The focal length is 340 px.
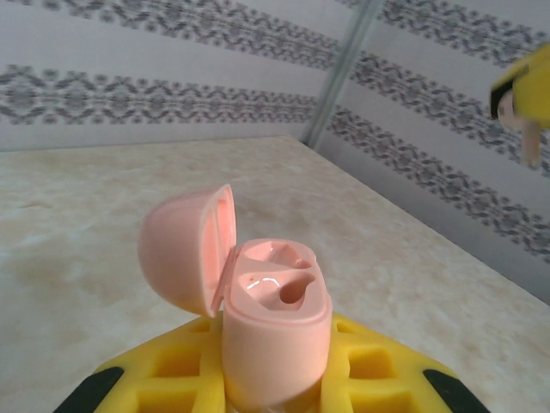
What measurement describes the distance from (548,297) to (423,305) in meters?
0.377

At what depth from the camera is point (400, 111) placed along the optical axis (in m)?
0.746

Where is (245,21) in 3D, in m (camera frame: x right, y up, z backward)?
(-0.039, 0.309, -0.553)

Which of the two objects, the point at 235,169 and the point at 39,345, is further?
the point at 235,169

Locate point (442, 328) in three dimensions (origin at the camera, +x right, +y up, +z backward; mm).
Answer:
(216, -149, -419)

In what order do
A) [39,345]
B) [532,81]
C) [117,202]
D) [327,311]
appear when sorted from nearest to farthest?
1. [327,311]
2. [532,81]
3. [39,345]
4. [117,202]

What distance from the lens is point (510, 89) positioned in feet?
0.453

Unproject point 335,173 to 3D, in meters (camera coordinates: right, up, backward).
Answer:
(0.144, 0.078, -0.737)

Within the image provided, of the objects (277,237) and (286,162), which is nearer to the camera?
(277,237)

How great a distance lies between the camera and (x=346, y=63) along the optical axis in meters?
0.790

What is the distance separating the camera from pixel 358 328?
0.078 metres

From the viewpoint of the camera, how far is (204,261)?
6.2cm

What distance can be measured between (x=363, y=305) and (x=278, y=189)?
9.81 inches

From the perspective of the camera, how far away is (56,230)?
33.5cm

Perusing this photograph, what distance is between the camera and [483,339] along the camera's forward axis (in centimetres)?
42.9

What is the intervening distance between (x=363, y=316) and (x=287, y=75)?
51.9 cm

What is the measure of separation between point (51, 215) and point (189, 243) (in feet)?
1.176

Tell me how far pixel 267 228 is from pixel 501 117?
1.141 feet

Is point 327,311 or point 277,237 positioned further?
point 277,237

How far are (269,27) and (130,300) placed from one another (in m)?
0.516

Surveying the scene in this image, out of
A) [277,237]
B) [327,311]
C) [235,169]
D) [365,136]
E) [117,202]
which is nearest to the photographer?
[327,311]

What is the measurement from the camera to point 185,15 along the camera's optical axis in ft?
1.556

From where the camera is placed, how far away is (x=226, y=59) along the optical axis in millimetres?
570
